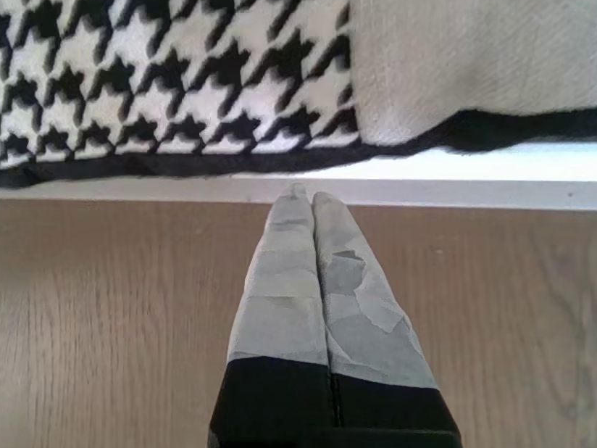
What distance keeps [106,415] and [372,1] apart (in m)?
0.35

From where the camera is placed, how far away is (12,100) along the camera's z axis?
165 millimetres

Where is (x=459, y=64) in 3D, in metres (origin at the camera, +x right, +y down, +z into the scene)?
(0.041, -0.041, 0.123)

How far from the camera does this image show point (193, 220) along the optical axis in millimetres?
333

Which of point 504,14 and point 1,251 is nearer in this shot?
point 504,14

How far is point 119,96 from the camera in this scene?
6.12 inches

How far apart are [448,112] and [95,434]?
0.35 metres

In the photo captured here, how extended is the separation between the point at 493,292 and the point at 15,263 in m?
0.36

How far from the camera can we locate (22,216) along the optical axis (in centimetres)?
36.3

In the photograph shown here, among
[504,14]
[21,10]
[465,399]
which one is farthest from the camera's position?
[465,399]

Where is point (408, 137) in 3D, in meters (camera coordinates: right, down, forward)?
(0.033, -0.026, 0.146)

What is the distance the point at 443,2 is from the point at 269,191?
202 mm

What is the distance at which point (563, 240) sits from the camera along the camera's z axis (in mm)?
283

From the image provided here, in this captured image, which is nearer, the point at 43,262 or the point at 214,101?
the point at 214,101

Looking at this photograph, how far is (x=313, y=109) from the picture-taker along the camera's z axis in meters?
0.14

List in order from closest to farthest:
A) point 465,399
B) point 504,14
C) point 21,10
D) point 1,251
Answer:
point 504,14, point 21,10, point 465,399, point 1,251

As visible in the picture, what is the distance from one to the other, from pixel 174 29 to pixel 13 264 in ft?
1.03

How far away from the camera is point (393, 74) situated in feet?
0.42

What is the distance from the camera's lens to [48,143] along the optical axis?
177 mm

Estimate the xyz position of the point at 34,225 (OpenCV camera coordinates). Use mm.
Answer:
(-212, 1, 361)

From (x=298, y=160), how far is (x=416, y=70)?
0.175 ft

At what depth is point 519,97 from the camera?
0.13 meters
